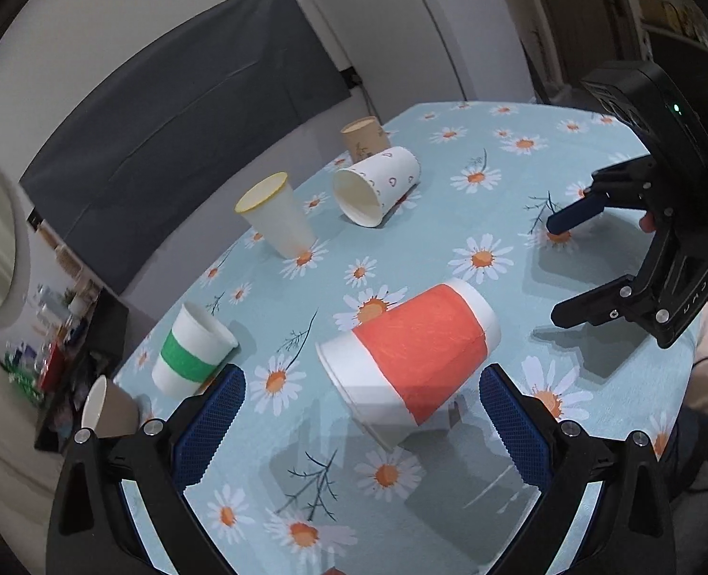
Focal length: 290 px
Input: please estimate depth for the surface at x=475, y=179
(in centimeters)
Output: Measured from the camera, the surface at x=475, y=179 is 30.0 cm away.
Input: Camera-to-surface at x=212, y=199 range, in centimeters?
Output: In this image, the depth of the surface at x=212, y=199 is roughly 86.3 cm.
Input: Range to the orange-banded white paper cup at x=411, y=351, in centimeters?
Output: Looking through the camera, the orange-banded white paper cup at x=411, y=351 is about 13.7 cm away.
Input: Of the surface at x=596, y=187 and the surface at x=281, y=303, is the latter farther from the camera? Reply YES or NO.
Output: YES
